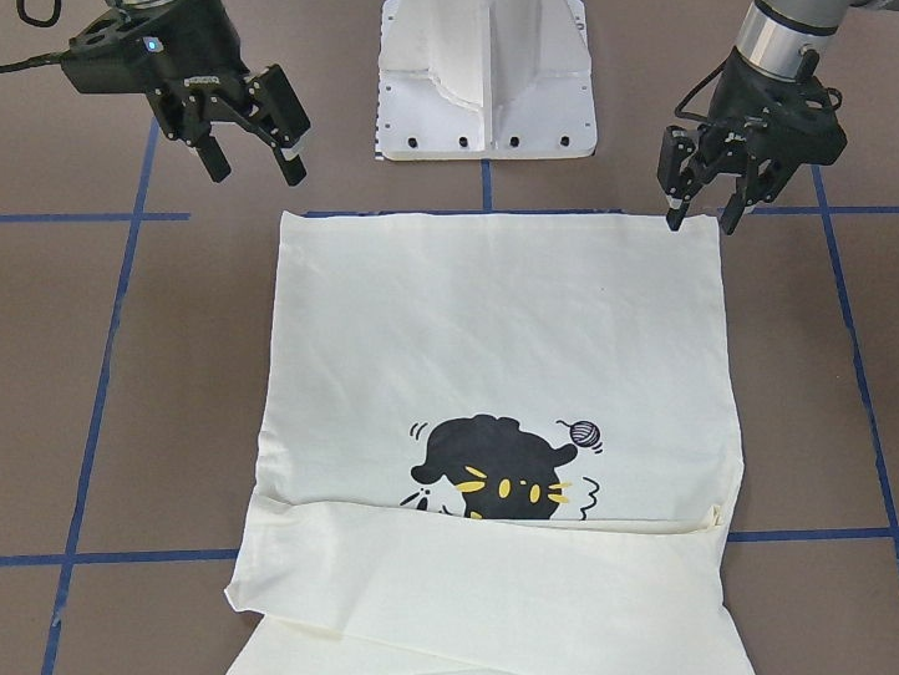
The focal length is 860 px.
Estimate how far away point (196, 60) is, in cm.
68.8
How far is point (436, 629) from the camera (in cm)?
79.3
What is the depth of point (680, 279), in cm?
97.1
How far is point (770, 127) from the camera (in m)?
0.699
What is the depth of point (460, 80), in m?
1.024
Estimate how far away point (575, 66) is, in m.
1.069
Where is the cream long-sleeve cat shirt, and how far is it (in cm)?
(487, 583), 81.2 cm
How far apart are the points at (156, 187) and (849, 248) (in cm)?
81.1
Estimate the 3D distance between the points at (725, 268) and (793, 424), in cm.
20.0
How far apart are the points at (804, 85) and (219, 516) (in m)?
0.663
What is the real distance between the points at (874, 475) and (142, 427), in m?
0.749
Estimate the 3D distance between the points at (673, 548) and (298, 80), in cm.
74.3
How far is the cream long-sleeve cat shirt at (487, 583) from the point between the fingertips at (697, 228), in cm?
41.4
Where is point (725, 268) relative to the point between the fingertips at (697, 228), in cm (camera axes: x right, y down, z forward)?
4.8, 2.2, 9.9
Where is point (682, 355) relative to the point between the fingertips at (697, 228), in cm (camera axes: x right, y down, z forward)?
-0.7, 12.5, 5.5
